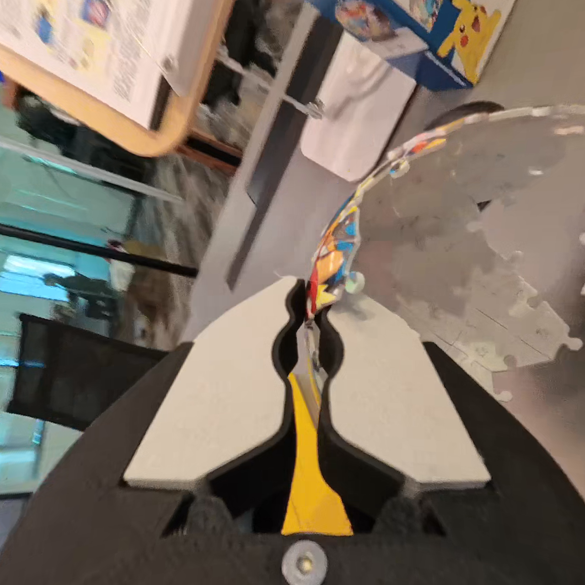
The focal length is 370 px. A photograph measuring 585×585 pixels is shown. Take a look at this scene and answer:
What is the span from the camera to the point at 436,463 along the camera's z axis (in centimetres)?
6.3

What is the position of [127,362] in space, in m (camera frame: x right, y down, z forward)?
(-0.481, 0.212, 1.099)

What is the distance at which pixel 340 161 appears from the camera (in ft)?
1.254

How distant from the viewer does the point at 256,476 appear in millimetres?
67

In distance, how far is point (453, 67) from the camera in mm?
247

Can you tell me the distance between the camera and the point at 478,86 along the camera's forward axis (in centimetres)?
25.8

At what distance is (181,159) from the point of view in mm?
4610

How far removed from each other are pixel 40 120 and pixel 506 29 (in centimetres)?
607.7

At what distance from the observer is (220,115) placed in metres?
3.511

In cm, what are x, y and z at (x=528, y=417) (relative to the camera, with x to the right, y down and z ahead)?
(12.4, 6.6, 18.4)

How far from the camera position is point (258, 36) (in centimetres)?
153.3

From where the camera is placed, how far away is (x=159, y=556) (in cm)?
4.9

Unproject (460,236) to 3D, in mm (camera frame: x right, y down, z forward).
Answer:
(80, -26, 172)
